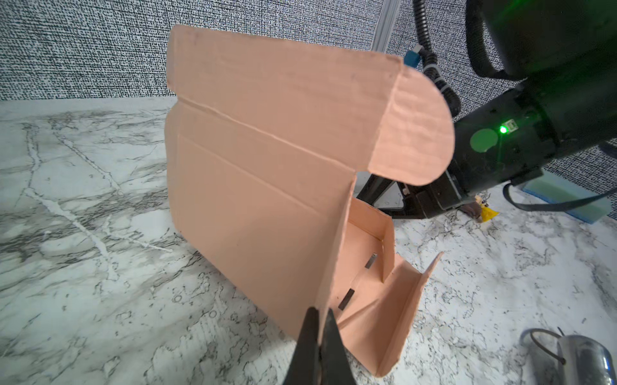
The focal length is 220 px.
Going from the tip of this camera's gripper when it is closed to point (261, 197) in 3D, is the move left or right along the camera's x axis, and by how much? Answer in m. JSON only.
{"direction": "left", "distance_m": 0.030}

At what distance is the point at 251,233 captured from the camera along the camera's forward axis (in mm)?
125

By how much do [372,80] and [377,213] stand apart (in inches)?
5.95

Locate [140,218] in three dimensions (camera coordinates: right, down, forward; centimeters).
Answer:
(-17.4, 2.1, 21.4)

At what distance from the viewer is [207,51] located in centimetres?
11.6

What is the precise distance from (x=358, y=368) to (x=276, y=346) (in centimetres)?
6.0

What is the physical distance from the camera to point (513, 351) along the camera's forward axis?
184 millimetres

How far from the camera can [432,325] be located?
18.7 centimetres

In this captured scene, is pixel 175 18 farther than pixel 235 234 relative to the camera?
Yes

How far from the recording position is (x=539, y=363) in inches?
7.08

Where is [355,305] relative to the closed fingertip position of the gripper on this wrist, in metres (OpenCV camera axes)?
(0.035, 0.040, 0.096)

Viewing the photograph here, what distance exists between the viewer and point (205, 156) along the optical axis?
0.452 ft

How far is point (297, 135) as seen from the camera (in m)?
0.097

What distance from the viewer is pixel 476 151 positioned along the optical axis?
0.157 metres

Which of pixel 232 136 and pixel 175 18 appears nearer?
pixel 232 136

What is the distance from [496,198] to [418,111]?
15.84 inches

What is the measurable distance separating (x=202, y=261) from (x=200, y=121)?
11.8 cm

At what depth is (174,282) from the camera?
0.573 ft

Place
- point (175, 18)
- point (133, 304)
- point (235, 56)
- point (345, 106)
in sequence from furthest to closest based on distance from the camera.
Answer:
1. point (175, 18)
2. point (133, 304)
3. point (235, 56)
4. point (345, 106)

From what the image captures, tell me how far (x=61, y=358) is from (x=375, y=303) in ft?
0.718

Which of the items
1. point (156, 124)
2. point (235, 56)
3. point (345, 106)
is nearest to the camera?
point (345, 106)

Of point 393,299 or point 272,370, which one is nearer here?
point 272,370

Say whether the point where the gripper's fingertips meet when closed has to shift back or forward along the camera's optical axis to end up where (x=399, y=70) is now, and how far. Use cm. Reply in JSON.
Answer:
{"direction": "back", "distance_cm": 2.1}

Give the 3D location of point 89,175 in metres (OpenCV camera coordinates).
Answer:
(-0.257, -0.022, 0.245)

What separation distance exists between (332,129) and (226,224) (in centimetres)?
9.1

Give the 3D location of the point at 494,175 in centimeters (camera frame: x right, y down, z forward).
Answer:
(13.1, -1.4, 15.9)

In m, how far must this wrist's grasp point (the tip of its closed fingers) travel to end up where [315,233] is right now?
0.035
